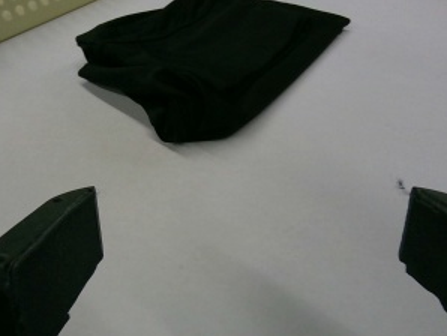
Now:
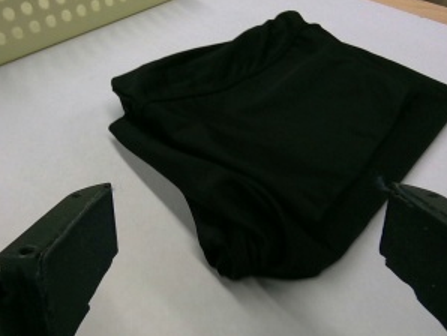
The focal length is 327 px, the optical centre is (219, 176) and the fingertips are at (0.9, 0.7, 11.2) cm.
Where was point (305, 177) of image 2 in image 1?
[222, 73]
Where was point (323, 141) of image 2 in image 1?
[237, 55]
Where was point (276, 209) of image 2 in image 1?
[197, 82]
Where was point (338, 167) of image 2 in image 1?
[247, 67]
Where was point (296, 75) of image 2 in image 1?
[218, 20]
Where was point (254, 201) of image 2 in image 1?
[182, 81]
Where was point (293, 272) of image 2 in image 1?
[214, 124]
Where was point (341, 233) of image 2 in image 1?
[251, 105]
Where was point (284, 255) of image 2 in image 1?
[204, 110]
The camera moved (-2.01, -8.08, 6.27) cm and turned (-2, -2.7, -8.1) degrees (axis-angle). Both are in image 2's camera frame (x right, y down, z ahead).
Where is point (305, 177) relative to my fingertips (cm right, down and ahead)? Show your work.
Same point in image 1: (222, 73)
Lens distortion: small
Corrected for the turn = (222, 73) rotated by (2, 2.7, 8.1) degrees = (253, 63)
Parallax in y = 63 - 177 = -114 px
Pixels from centre = 63 - 176 = -113 px
Depth = (focal length · move down - pixels from centre · move ahead) / parallax = (327 · (-8.08) - (-113) · 6.27) / (-114) = (-2642.16 - (-708.51)) / (-114) = -1933.65 / (-114) = 17.0 cm
Right of the camera = (x - centre x) · depth / focal length = (305 - 219) · 17.0 / 327 = 4.5 cm
Down from the camera = (y - centre y) · depth / focal length = (177 - 176) · 17.0 / 327 = 0.1 cm
From the fingertips = (right, down, depth) - fingertips = (4.5, 0.1, 17.0) - (0.9, 0.7, 11.2) = (3.6, -0.6, 5.8) cm
Would the fingertips close on that exact spot? no
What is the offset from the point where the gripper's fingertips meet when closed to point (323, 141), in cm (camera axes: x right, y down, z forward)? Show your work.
Same point in image 1: (237, 55)
Lens distortion: small
Corrected for the turn = (237, 55) rotated by (2, 2.7, 8.1) degrees = (271, 46)
Parallax in y = 46 - 141 = -95 px
Pixels from centre = 46 - 176 = -130 px
Depth = (focal length · move down - pixels from centre · move ahead) / parallax = (327 · (-8.08) - (-130) · 6.27) / (-95) = (-2642.16 - (-815.1)) / (-95) = -1827.06 / (-95) = 19.2 cm
Right of the camera = (x - centre x) · depth / focal length = (323 - 219) · 19.2 / 327 = 6.1 cm
Down from the camera = (y - centre y) · depth / focal length = (141 - 176) · 19.2 / 327 = -2.1 cm
From the fingertips = (right, down, depth) - fingertips = (6.1, -2.1, 19.2) - (0.9, 0.7, 11.2) = (5.2, -2.8, 8.0) cm
Would the fingertips close on that exact spot? no
